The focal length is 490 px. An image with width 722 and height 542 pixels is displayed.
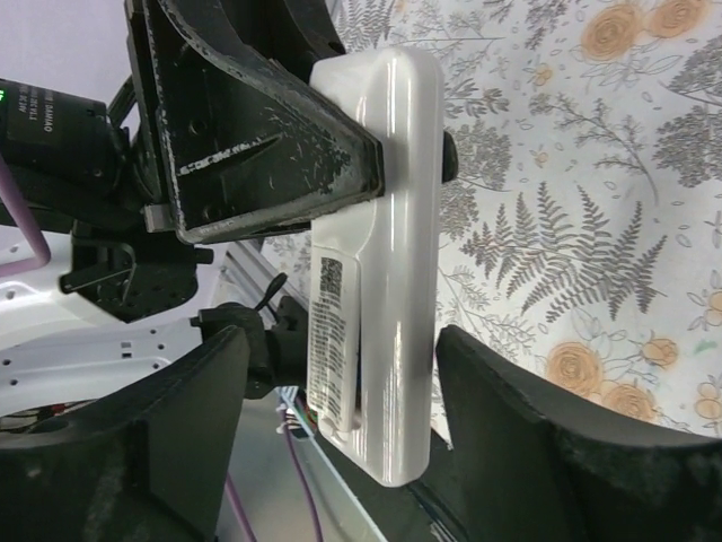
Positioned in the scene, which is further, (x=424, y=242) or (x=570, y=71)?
(x=570, y=71)

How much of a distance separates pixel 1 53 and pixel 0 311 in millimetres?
405

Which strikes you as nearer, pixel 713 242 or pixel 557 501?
pixel 557 501

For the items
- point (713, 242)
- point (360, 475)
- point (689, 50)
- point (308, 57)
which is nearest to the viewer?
point (308, 57)

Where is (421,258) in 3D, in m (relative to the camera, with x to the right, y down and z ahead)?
(0.016, -0.003, 0.133)

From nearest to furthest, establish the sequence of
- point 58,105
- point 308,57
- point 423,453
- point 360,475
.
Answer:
point 423,453, point 308,57, point 58,105, point 360,475

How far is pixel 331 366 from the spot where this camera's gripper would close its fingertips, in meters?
0.012

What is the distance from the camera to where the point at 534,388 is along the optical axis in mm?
94

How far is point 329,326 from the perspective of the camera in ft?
0.496

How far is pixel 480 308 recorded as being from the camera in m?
0.405

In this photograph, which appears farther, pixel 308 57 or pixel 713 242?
pixel 713 242

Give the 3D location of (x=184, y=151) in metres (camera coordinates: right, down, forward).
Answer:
(-0.060, -0.041, 0.164)

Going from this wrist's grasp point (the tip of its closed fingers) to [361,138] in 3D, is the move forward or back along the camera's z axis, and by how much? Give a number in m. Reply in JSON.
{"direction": "back", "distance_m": 0.032}

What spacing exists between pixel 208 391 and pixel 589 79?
1.166 feet

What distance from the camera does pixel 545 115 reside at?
0.378m

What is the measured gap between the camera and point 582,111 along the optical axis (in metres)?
0.356

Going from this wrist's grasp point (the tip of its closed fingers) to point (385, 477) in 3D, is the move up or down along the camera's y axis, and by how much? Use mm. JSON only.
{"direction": "down", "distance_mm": 45}

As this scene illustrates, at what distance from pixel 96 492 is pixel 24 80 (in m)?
0.658

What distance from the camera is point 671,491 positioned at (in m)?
0.049

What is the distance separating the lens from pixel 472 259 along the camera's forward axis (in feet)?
1.365

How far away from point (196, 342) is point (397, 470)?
1.127 feet

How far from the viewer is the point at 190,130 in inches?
6.48

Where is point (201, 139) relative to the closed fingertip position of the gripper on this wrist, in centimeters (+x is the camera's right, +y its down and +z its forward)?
(-4.9, -6.5, 1.7)

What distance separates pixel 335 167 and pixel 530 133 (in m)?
0.310

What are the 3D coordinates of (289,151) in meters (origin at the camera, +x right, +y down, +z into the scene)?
(-0.020, -0.033, 0.137)

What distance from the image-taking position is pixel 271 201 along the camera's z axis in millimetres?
148

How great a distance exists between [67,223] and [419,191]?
0.691 ft
